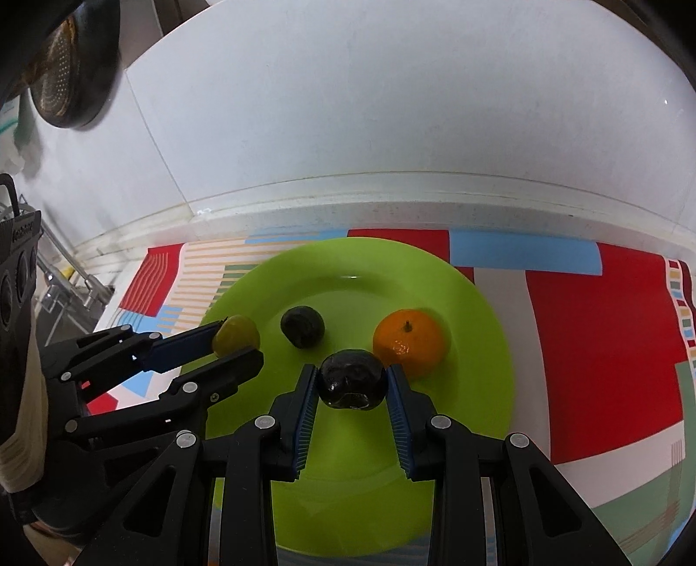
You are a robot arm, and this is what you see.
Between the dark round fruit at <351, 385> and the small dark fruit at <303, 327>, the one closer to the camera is the dark round fruit.
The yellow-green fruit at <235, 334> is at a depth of 0.141 meters.
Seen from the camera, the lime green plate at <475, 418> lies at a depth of 0.123 meters.
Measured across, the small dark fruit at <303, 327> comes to 0.030 meters.
